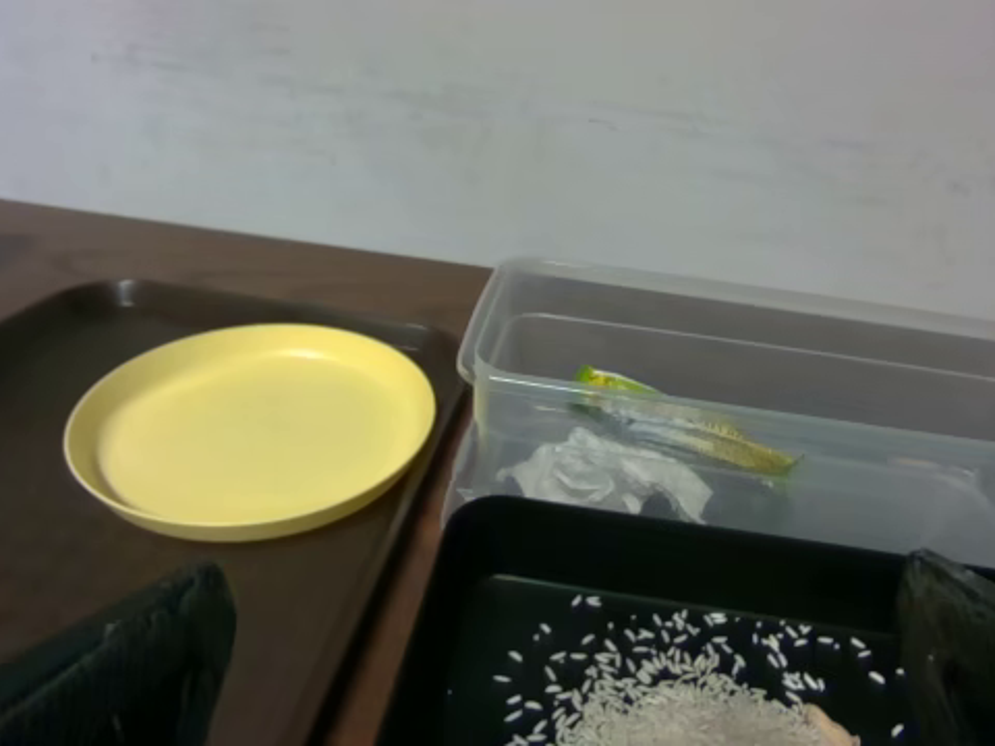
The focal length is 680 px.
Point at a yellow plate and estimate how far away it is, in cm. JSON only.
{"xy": [253, 427], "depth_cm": 37.7}
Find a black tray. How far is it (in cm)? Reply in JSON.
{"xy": [19, 556], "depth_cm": 29.1}
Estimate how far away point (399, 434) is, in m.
0.38
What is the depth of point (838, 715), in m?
0.27
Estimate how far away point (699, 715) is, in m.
0.26
